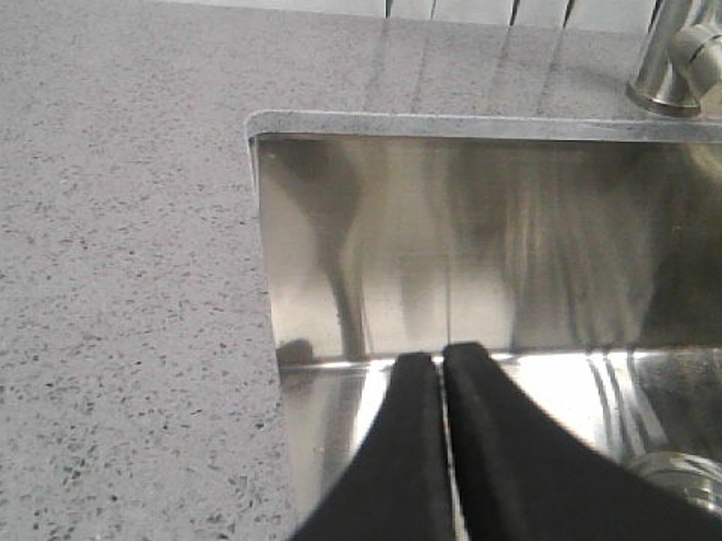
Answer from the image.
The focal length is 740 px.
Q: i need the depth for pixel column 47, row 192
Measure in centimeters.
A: 32.2cm
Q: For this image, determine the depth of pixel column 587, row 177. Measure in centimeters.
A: 50.2cm
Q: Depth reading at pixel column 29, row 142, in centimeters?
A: 35.1cm
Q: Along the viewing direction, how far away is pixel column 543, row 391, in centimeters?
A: 54.8cm
